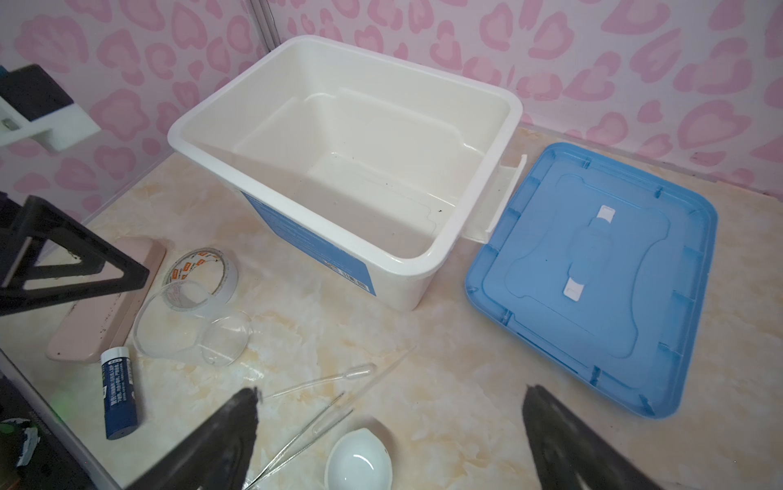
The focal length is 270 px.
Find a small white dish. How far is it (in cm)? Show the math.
Pixel: (360, 462)
Edge pixels: (328, 458), (390, 458)
Apparent size = 390 - 328 = 62 px
Physical size ≈ 6.2 cm
Distance = focal length * physical size / apparent size = 270 * 6.2 / 62 = 27.0 cm
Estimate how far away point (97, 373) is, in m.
0.345
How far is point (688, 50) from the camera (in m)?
0.374
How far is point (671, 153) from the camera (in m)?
0.466
